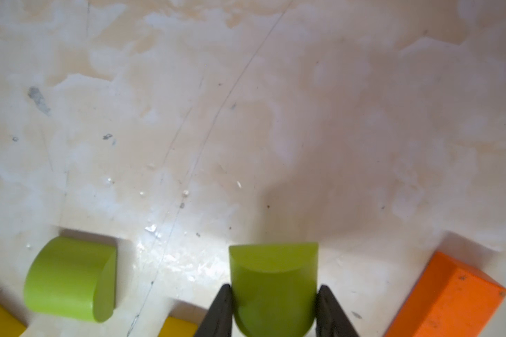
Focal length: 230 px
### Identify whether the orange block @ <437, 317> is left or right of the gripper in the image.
The answer is right.

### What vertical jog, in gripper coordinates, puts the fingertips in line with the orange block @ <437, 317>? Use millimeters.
It's 22 millimeters down.

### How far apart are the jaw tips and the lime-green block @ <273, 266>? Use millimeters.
The gap is 19 millimeters.

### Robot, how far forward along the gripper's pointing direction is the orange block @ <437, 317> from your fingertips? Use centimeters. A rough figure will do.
Approximately 1 centimeter.

